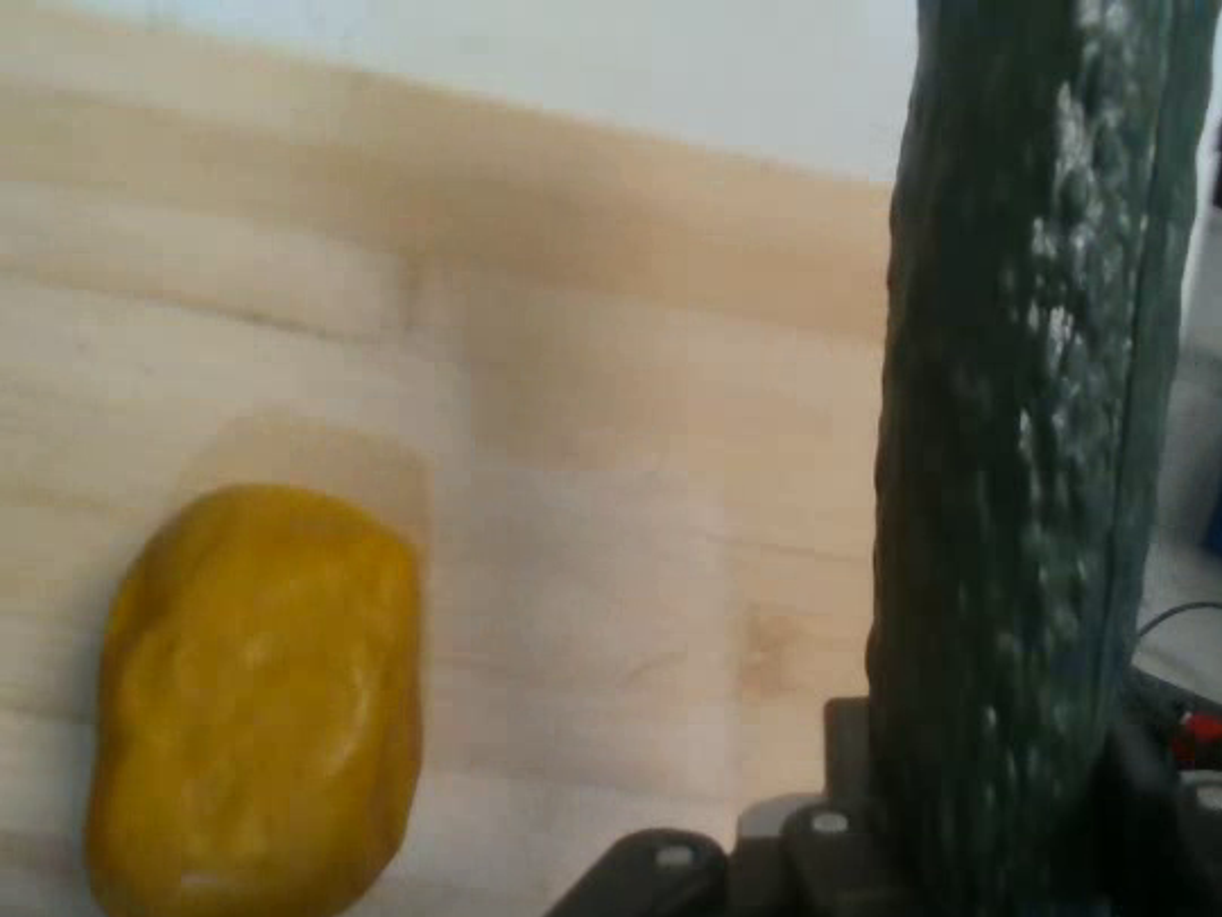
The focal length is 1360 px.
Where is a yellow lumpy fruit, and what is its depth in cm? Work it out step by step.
Pixel: (261, 725)
Edge pixels: (97, 713), (421, 742)
Size in pixels = √((421 − 97)² + (742 − 713)²) = 325 px
Actual size ≈ 6.1 cm
Depth = focal length × actual size / size in pixels = 1360 × 6.1 / 325 = 25.5 cm
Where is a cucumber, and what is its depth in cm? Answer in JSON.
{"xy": [1030, 453], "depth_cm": 13.9}
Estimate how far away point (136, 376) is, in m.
0.307
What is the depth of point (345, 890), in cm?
27.1
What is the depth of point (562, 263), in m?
0.335
